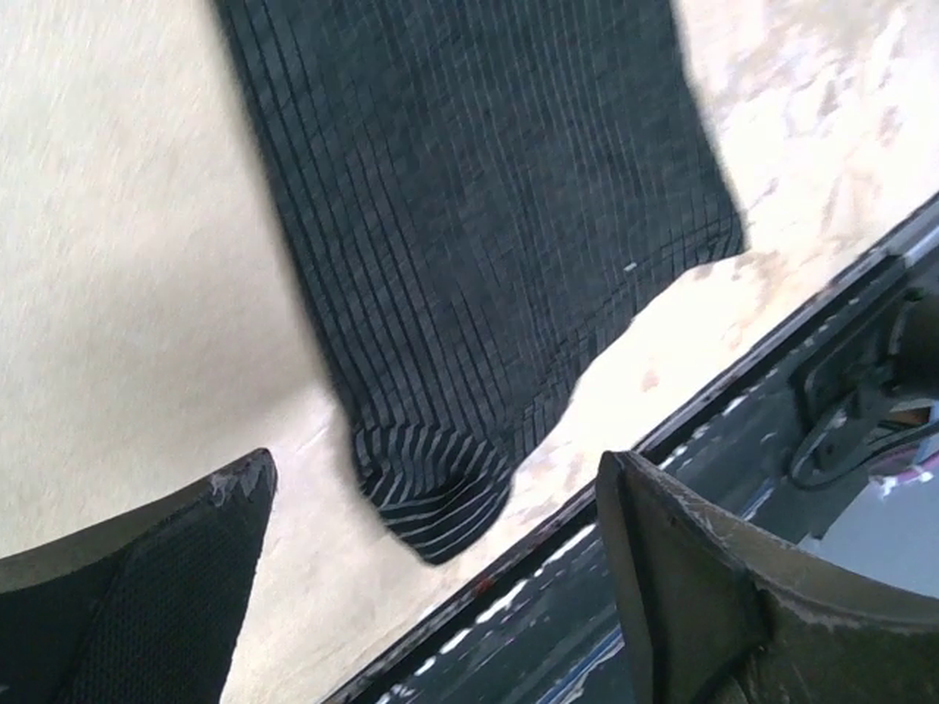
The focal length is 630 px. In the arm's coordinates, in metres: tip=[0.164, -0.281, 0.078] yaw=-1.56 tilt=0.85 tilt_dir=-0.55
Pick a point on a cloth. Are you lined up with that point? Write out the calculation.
Cloth: at (496, 179)
Where the gripper would land if it went straight down: (342, 405)
Offset right in the image ≈ 0.057 m
Offset up in the image ≈ 0.076 m
Image right, in the arm's axes = (cos(yaw), sin(yaw)) = (cos(-1.56), sin(-1.56)) = (0.011, -1.000)
Image up, in the arm's axes = (-sin(yaw), cos(yaw)) = (1.000, 0.011)
Move = offset right · image right + offset up · image up = 0.057 · (0.011, -1.000) + 0.076 · (1.000, 0.011) = (0.077, -0.056) m
Target = tip + move = (0.164, -0.281) + (0.077, -0.056) = (0.241, -0.337) m
Length of the move = √(0.077² + (-0.056)²) = 0.095 m
Lined up (within 0.02 m)? 0.095 ≥ 0.02, so no
